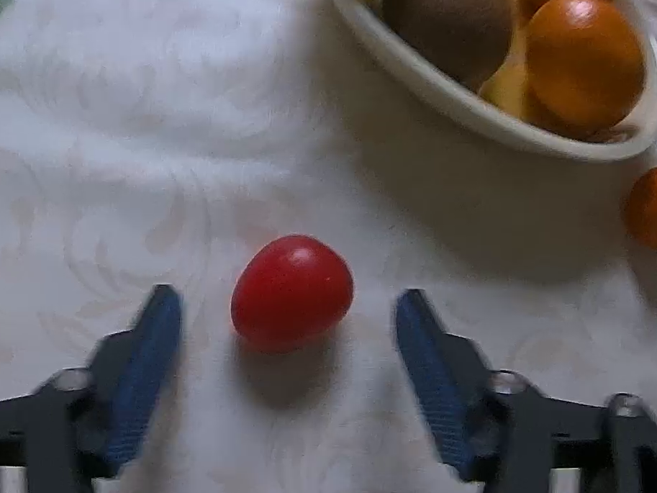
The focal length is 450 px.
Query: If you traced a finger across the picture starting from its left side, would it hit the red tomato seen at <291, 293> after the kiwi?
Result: no
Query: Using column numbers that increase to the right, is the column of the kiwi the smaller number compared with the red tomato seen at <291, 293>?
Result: no
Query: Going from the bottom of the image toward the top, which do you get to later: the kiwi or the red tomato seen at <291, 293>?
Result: the kiwi
